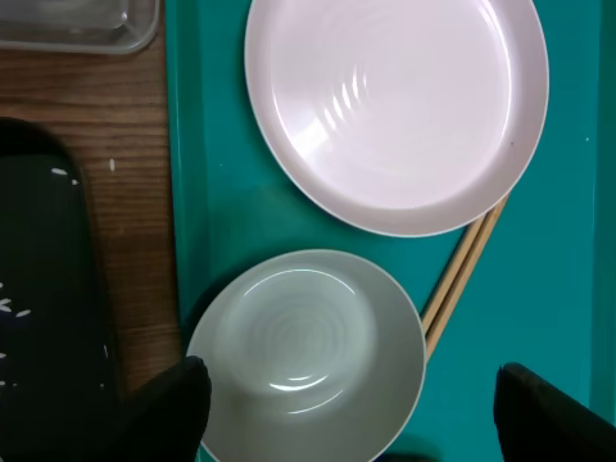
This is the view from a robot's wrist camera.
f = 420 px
**Where is the teal tray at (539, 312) left-right relative to the gripper fingers, and how far, in m?**
right 0.134

**Where's the plate at (399, 84) relative to the claw, left or right?**
right

**Question for the scene: gripper goes 0.09 m ahead in its facing direction — is the teal tray still beyond it? Write 1 for yes and 0 for no.**
1

**Along the approach axis only, how far from the fingertips to the plate at (399, 84), in m? Digits only.**
0.192

